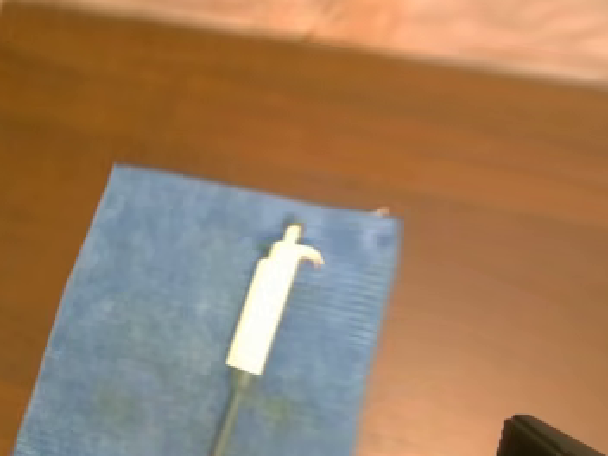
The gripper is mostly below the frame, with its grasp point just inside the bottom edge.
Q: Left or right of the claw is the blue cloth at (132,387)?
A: left
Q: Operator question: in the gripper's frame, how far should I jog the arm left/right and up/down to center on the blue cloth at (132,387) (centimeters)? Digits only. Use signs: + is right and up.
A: [-10.5, -26.4]
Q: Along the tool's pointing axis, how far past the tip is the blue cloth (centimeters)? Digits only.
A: 31.5
